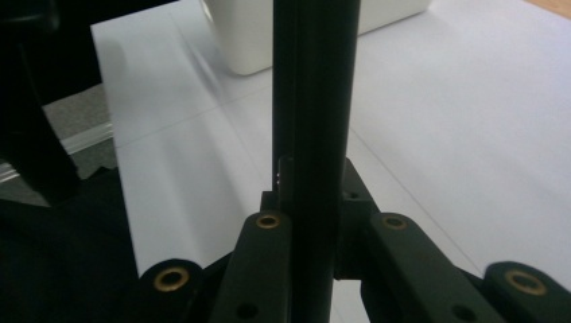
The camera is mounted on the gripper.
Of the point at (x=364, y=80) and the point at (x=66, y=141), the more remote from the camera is the point at (x=66, y=141).
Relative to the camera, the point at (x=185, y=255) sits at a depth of 209 millimetres.
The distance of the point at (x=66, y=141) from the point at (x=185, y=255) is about 1404 millimetres.
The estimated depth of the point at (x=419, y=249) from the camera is 64 millimetres.
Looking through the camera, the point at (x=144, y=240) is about 219 millimetres away.
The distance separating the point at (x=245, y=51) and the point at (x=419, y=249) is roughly 272 millimetres.
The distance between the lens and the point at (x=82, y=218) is 295 millimetres.
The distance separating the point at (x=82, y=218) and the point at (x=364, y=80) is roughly 320 millimetres.
